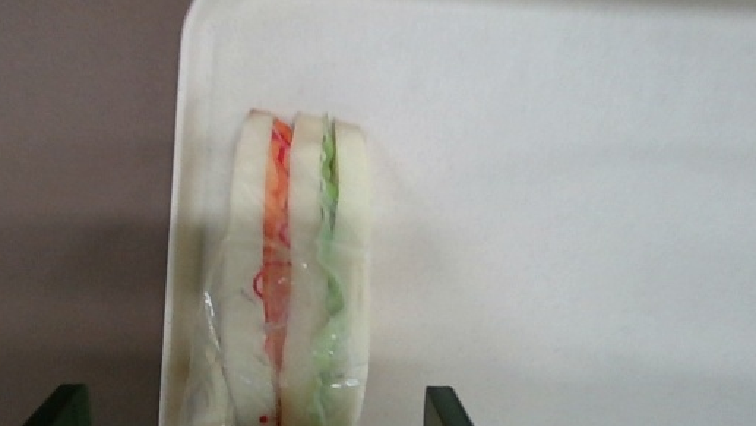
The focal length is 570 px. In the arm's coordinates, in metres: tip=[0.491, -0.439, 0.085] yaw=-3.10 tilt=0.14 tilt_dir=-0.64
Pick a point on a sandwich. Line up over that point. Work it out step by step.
Sandwich: at (285, 322)
Spot straight below the gripper: (271, 372)
Offset right in the image ≈ 0.004 m
Offset up in the image ≈ 0.014 m
Image right, in the arm's axes = (cos(yaw), sin(yaw)) = (cos(-3.10), sin(-3.10)) = (-0.999, -0.042)
Image up, in the arm's axes = (-sin(yaw), cos(yaw)) = (0.042, -0.999)
Move = offset right × image right + offset up × image up = 0.004 × (-0.999, -0.042) + 0.014 × (0.042, -0.999) = (-0.003, -0.014) m
New position = tip + move = (0.491, -0.439) + (-0.003, -0.014) = (0.488, -0.453) m
Length of the move = √((-0.003)² + (-0.014)²) = 0.014 m
Already lined up (within 0.02 m)? 0.014 < 0.02, so yes
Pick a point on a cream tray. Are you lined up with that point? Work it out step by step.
Cream tray: at (563, 147)
Spot straight below the gripper: (271, 372)
Offset right in the image ≈ 0.108 m
Offset up in the image ≈ 0.072 m
Image right, in the arm's axes = (cos(yaw), sin(yaw)) = (cos(-3.10), sin(-3.10)) = (-0.999, -0.042)
Image up, in the arm's axes = (-sin(yaw), cos(yaw)) = (0.042, -0.999)
Move = offset right × image right + offset up × image up = 0.108 × (-0.999, -0.042) + 0.072 × (0.042, -0.999) = (-0.105, -0.076) m
New position = tip + move = (0.491, -0.439) + (-0.105, -0.076) = (0.386, -0.515) m
Length of the move = √((-0.105)² + (-0.076)²) = 0.130 m
Lined up (within 0.02 m)? 0.130 ≥ 0.02, so no
